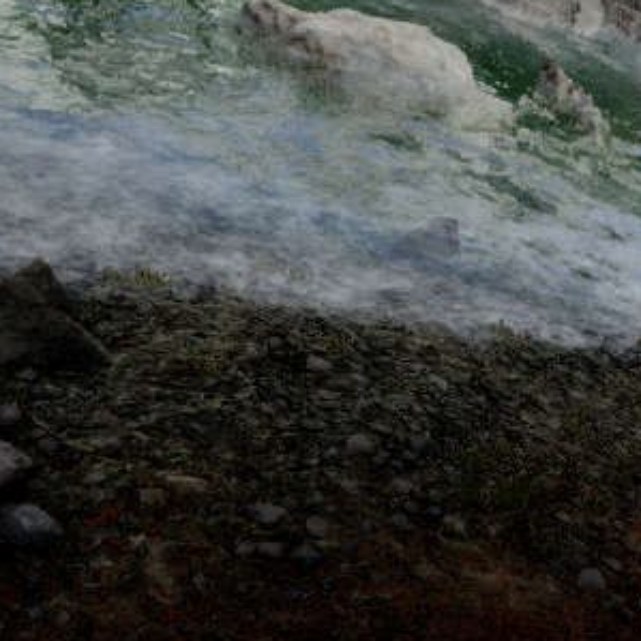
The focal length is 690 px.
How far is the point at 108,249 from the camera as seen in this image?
8.33 metres

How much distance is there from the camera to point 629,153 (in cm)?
2190

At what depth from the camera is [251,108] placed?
15898 millimetres

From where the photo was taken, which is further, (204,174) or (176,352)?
(204,174)

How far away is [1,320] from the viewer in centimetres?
593

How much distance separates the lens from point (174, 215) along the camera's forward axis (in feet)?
33.2

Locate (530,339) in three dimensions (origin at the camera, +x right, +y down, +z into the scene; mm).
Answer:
(2676, 283, 8646)

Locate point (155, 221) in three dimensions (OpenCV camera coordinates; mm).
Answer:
(-2183, -1231, 9703)

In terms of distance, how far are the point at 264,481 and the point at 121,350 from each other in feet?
7.46

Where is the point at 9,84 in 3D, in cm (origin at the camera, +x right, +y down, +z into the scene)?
(-544, -400, 1337)

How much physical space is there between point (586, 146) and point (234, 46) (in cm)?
948

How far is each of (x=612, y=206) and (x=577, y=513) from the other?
14.3 m

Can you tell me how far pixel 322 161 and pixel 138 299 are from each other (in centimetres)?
779

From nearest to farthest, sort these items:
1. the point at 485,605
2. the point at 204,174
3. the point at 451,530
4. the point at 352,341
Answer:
1. the point at 485,605
2. the point at 451,530
3. the point at 352,341
4. the point at 204,174

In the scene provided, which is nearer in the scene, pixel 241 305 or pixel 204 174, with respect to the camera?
pixel 241 305

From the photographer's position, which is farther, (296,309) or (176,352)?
(296,309)

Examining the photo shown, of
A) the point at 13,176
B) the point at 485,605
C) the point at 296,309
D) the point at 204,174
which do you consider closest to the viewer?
the point at 485,605

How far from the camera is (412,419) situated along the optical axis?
19.9 ft

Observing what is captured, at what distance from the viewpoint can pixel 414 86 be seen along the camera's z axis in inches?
658

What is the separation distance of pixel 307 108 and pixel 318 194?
401 centimetres

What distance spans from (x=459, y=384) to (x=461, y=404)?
0.44m

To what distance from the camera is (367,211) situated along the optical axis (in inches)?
489

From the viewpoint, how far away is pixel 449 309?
9.06m
